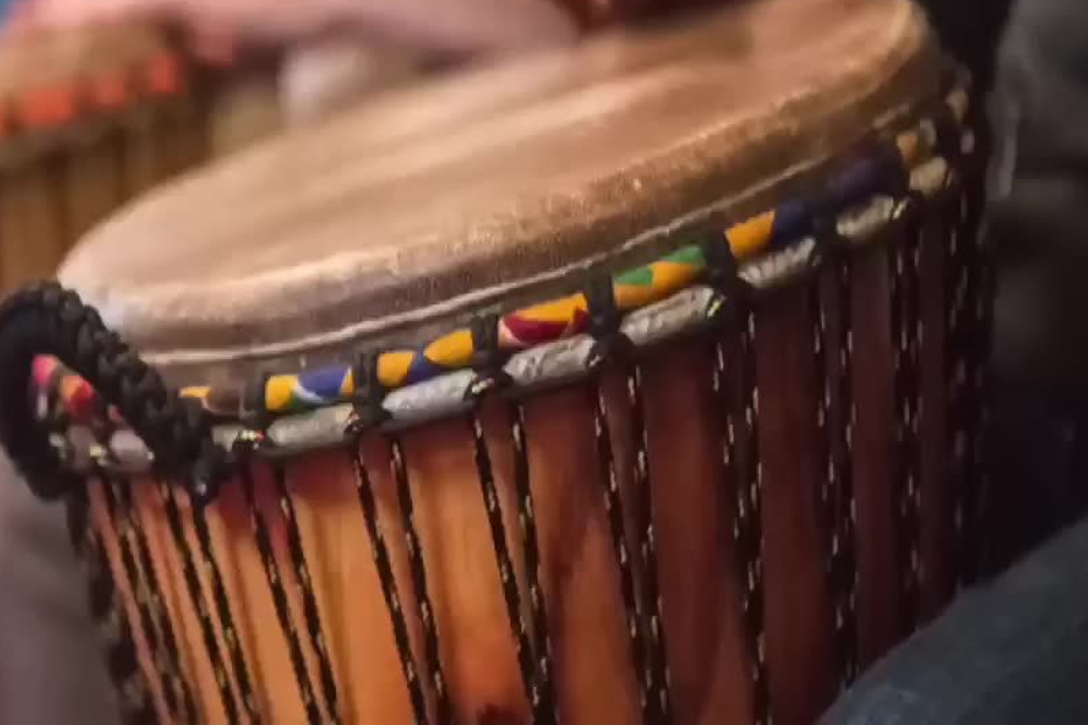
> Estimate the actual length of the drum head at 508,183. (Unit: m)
0.300 metres
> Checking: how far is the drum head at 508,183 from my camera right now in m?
0.927 metres
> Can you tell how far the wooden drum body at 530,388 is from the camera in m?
0.893 metres
